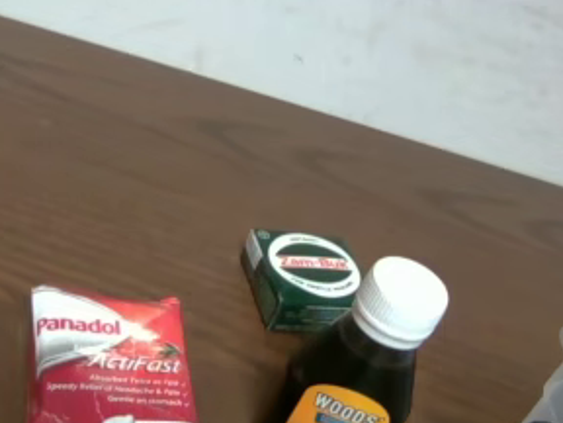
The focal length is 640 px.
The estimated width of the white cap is 3.0cm.
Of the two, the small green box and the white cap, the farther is the small green box.
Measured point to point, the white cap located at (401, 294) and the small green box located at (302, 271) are 13.6cm apart.
